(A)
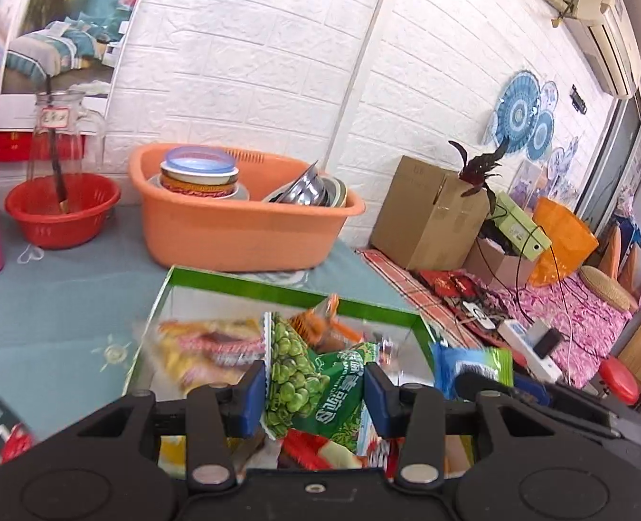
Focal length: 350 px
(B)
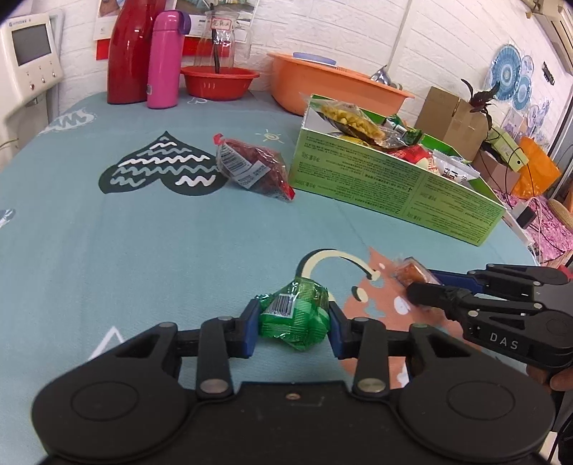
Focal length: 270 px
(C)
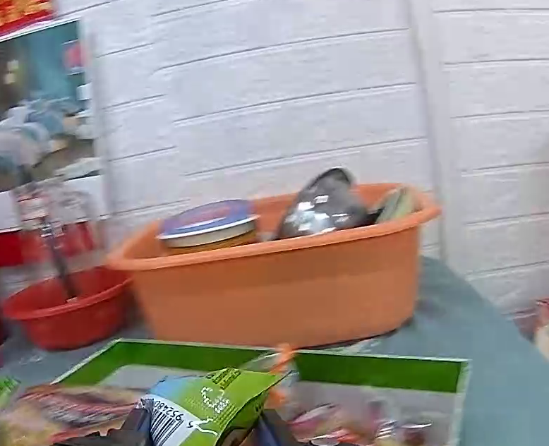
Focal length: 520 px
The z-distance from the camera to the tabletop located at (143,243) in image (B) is 0.185 m.
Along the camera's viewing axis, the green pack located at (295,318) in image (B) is 0.128 m out.
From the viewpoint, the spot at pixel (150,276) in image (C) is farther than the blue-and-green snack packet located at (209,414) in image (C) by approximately 0.355 m.
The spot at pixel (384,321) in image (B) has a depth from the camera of 0.186 m.
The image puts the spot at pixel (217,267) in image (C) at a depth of 0.459 m.
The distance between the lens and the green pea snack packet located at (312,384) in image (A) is 0.132 m.
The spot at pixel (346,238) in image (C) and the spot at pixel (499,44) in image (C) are 0.447 m apart.
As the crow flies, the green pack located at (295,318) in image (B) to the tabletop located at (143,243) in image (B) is 0.137 m.
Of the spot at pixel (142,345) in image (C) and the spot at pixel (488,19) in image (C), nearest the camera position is the spot at pixel (142,345) in image (C).
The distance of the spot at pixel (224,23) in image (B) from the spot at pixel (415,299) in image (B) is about 0.607 m.
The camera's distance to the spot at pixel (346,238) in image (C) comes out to 0.437 m.
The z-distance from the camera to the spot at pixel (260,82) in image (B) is 0.625 m.
